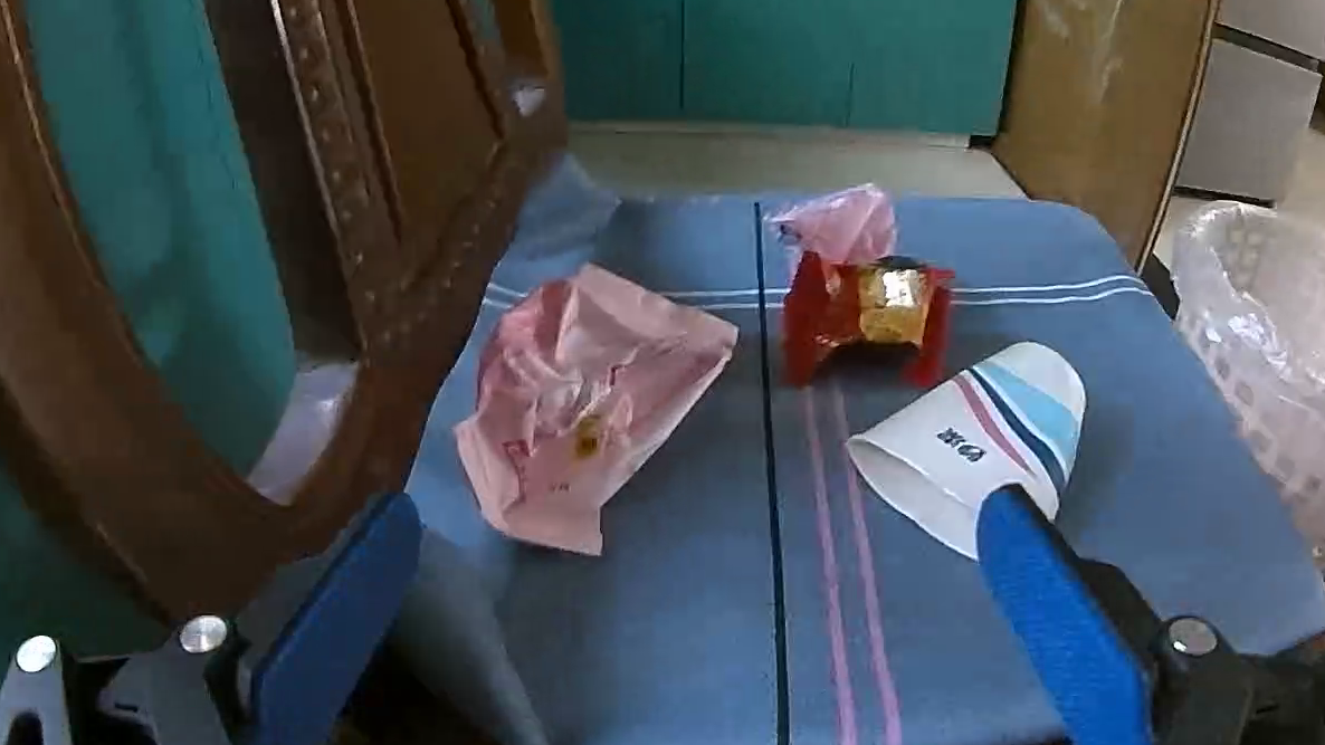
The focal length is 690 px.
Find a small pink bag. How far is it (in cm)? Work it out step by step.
Location: (841, 219)
Edge pixels: (827, 193), (844, 262)
Span in pixels = sqrt((844 - 827)**2 + (262 - 193)**2) = 71 px
True span ~ 3.7 cm
Depth = focal length * true span / span in pixels = 690 * 3.7 / 71 = 36.0 cm
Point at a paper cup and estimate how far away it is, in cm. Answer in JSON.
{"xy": [970, 448], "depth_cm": 24.6}
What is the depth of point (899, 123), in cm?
168.2
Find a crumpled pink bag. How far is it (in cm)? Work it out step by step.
Location: (579, 403)
Edge pixels: (487, 342), (651, 454)
Span in pixels = sqrt((651 - 487)**2 + (454 - 342)**2) = 199 px
True span ~ 7.9 cm
Depth = focal length * true span / span in pixels = 690 * 7.9 / 199 = 27.4 cm
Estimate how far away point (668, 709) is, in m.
0.192
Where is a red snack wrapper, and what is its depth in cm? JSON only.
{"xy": [864, 314], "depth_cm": 33.5}
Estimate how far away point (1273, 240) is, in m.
0.404
